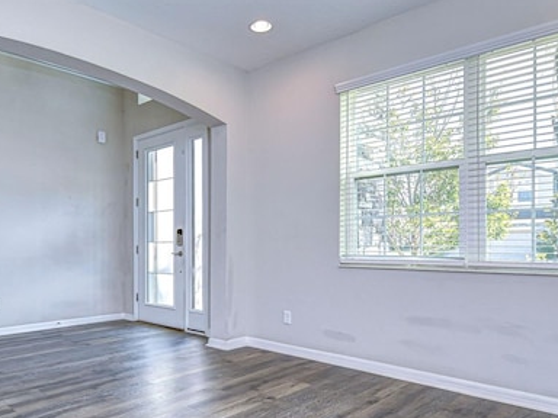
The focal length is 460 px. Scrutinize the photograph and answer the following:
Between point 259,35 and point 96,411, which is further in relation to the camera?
point 259,35

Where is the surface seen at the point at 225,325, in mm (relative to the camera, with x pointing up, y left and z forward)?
(-1184, 548, 4556)

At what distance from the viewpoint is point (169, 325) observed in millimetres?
5495

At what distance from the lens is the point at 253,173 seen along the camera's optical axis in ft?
15.7

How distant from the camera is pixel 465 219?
345 centimetres

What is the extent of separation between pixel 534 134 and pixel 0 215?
203 inches

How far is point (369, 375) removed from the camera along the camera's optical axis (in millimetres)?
3759

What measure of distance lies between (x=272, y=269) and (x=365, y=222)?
1.09 m

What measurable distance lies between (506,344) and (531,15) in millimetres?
2166

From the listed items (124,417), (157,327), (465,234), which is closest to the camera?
(124,417)

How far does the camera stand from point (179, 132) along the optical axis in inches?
216

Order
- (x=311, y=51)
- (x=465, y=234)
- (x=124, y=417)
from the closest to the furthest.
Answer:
(x=124, y=417)
(x=465, y=234)
(x=311, y=51)

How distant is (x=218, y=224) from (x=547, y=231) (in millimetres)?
2755

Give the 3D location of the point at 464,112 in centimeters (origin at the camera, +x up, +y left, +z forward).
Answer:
(69, -131, 350)

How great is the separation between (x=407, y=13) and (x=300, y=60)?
3.42ft

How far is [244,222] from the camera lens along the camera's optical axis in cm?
472

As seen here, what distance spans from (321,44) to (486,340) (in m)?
2.77

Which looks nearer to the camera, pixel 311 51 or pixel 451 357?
pixel 451 357

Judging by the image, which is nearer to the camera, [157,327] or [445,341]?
[445,341]

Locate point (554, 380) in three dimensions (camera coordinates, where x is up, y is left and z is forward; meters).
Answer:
(-1.08, -1.69, 3.06)

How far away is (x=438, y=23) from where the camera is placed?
363 centimetres

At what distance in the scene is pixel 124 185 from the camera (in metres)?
6.18

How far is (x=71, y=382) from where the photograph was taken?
331 centimetres
